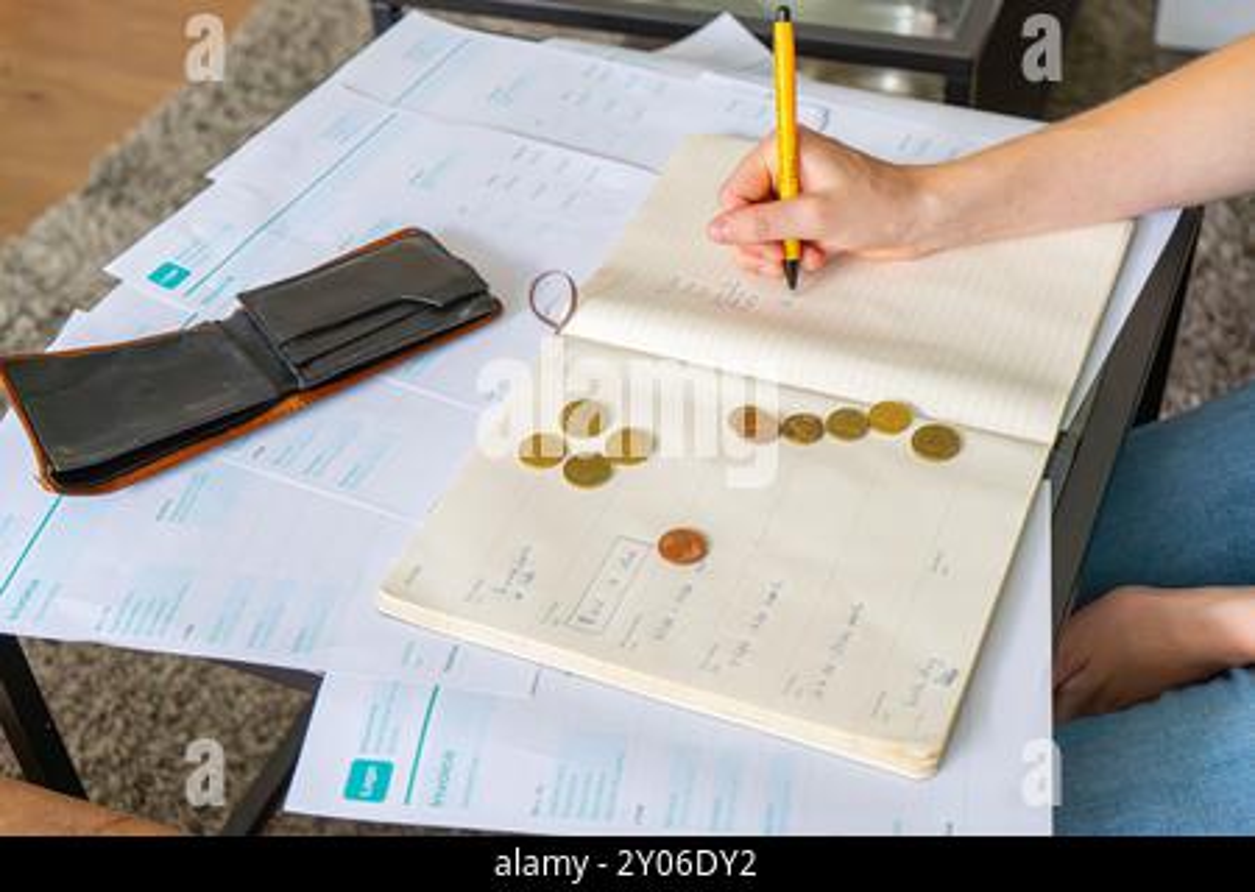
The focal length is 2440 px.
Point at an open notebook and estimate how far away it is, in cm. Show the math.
Location: (776, 517)
Edge pixels: (386, 611), (1100, 316)
Span in the image = sqrt((1100 - 386)^2 + (611 - 316)^2) = 773 px
Physical span: about 29.0 cm
Distance = focal length * physical span / span in the image = 2440 * 29.0 / 773 = 91.5 cm
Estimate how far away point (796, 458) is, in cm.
93.0
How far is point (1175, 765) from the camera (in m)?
0.92
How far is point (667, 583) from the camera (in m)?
0.89
